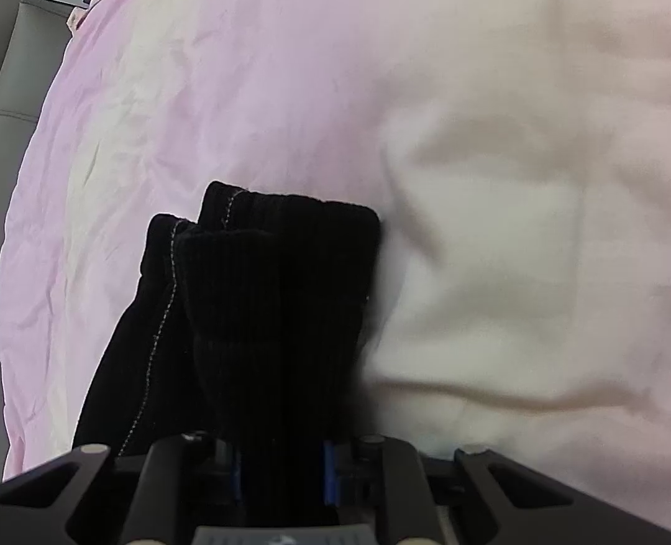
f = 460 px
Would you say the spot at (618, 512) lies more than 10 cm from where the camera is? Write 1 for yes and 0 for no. 0
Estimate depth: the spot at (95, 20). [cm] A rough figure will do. 53 cm
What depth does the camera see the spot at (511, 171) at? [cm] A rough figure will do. 11 cm
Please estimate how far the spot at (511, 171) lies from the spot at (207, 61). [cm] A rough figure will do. 24 cm
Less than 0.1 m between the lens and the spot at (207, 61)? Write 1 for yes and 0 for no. 0
